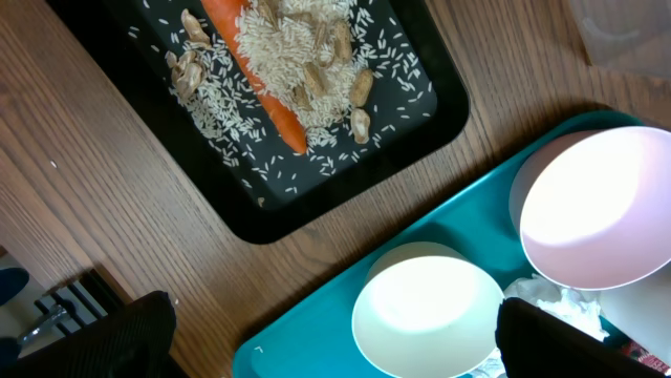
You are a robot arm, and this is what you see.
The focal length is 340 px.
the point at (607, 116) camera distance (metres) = 0.245
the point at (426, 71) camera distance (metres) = 0.243
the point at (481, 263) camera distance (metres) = 0.296
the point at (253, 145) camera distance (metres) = 0.265
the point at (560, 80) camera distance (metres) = 0.244
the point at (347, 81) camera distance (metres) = 0.240
